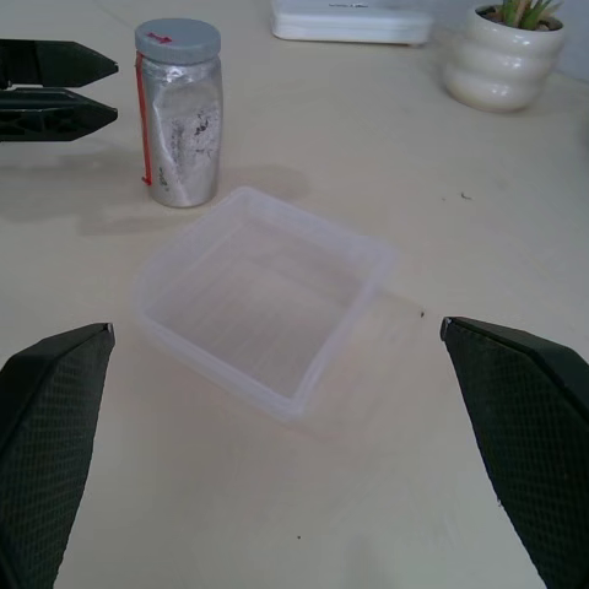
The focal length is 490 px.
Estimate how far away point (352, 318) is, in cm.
27.1
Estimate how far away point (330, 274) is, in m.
0.301
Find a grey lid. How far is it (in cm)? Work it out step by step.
Pixel: (183, 42)
Edge pixels: (136, 41), (220, 41)
Span in pixels = 220 - 136 = 84 px
True span ≈ 4.6 cm
Distance = focal length × true span / span in pixels = 490 × 4.6 / 84 = 26.8 cm
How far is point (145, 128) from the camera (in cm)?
30.2
